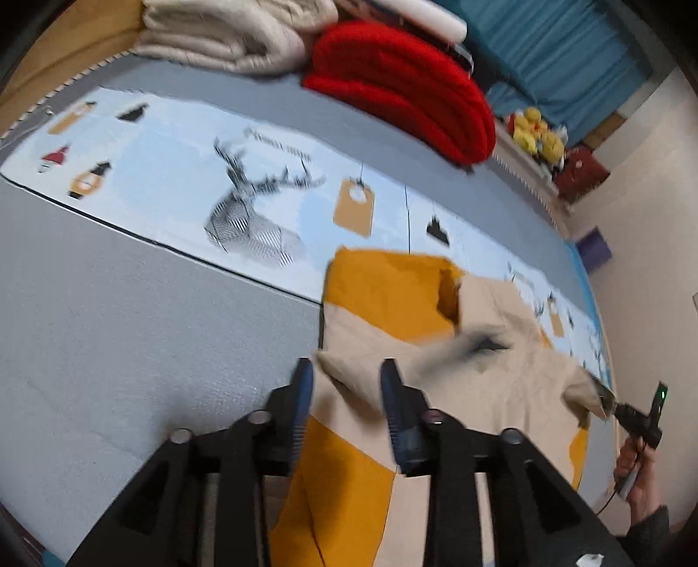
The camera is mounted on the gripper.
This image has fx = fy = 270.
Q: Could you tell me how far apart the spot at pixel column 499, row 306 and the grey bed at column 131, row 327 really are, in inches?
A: 18.2 in
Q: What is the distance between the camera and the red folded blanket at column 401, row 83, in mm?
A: 494 mm
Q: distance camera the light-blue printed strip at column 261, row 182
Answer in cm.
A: 32.5 cm
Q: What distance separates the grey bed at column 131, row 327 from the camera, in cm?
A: 18.2 cm
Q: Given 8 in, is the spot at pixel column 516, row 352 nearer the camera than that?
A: no
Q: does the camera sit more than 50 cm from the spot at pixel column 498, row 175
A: yes
